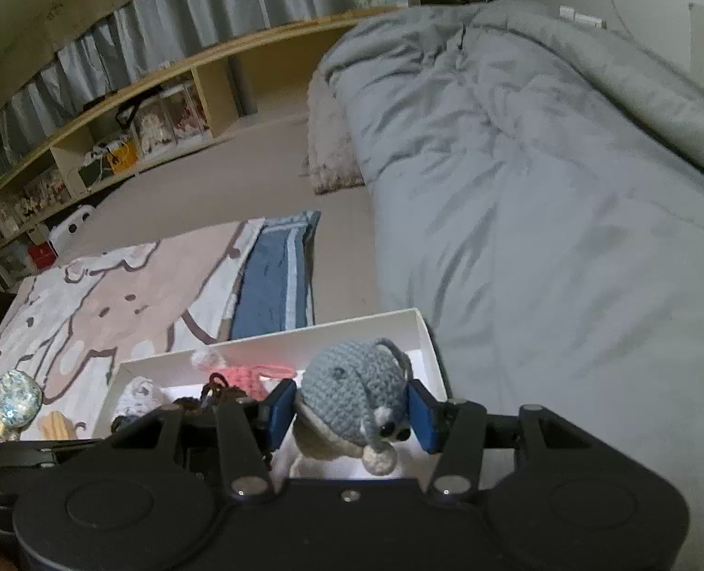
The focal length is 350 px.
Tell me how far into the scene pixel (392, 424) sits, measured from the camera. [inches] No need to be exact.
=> Approximately 4 in.
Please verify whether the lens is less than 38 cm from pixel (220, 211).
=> No.
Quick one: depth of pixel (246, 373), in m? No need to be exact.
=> Approximately 0.27 m.
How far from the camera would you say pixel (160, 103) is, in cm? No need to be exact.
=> Approximately 94 cm.
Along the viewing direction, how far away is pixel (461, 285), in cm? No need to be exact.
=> Approximately 26 cm.
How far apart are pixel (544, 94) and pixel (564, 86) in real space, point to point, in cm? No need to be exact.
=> Approximately 5 cm.
